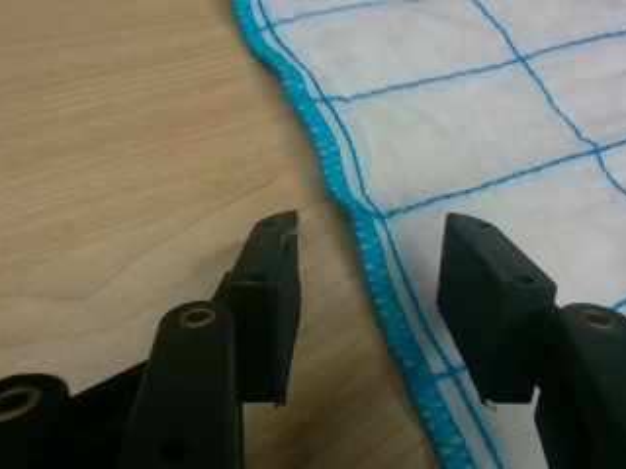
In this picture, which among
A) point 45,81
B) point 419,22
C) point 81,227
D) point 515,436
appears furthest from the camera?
point 419,22

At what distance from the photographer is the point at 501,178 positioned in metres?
0.133

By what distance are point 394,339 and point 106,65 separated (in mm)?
131

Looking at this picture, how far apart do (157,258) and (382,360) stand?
0.064 meters

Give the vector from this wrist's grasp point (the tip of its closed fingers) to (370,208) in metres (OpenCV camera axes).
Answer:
(0.002, -0.015, 0.013)

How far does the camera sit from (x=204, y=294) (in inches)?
4.37

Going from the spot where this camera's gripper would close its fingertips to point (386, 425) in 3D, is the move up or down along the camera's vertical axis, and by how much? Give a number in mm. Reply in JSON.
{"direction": "down", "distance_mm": 37}

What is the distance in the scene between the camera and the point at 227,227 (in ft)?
0.395

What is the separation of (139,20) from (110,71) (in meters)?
0.028

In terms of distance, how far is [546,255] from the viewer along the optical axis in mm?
120

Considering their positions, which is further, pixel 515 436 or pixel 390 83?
pixel 390 83

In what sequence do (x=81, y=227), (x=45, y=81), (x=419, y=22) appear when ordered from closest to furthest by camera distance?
(x=81, y=227)
(x=45, y=81)
(x=419, y=22)

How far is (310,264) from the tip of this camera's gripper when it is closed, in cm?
1.6

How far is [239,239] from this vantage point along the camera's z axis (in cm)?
11.9

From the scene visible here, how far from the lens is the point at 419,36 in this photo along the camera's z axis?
0.164 m

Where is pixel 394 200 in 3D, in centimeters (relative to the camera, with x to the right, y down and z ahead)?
(2.5, -1.0, 12.7)

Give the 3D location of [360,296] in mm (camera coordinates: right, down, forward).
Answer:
(13, 16, 112)

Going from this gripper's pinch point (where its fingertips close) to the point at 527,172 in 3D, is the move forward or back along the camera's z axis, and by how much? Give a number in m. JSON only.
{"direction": "forward", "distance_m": 0.021}

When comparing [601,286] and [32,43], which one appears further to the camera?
[32,43]

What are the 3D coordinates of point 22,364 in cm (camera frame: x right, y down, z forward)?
(-6.7, 3.0, 10.1)

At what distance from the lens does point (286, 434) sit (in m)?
0.096

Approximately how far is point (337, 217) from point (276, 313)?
5.5cm

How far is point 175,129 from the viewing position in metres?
0.136

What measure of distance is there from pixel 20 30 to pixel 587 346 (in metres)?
0.194

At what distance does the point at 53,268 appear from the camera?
11.3cm

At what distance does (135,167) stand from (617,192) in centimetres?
15.2

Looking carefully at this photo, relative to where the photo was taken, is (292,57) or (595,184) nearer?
(595,184)
